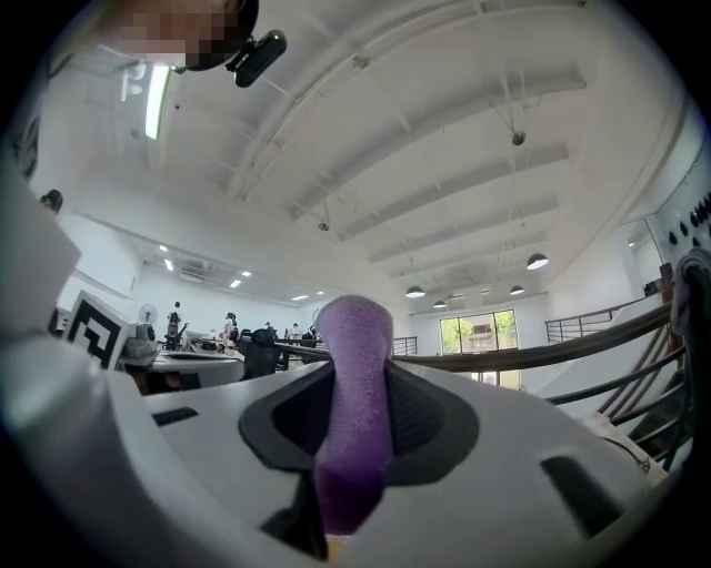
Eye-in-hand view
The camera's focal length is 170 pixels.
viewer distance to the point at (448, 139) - 194 cm
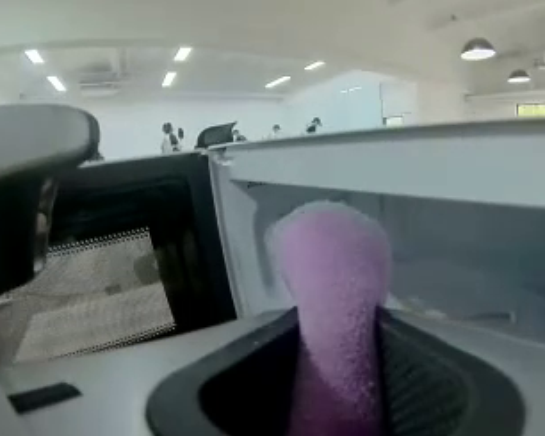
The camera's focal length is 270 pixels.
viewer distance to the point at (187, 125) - 721 cm
